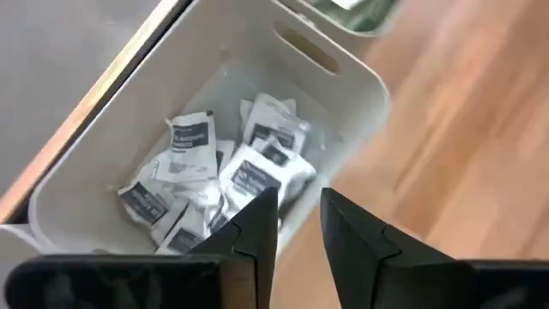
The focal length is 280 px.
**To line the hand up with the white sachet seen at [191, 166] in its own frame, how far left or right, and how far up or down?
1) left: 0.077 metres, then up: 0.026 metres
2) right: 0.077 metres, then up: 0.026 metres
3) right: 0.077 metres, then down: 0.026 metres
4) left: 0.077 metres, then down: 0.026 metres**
4

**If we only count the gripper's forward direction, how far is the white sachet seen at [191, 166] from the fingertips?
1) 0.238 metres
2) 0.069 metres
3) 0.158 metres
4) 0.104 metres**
4

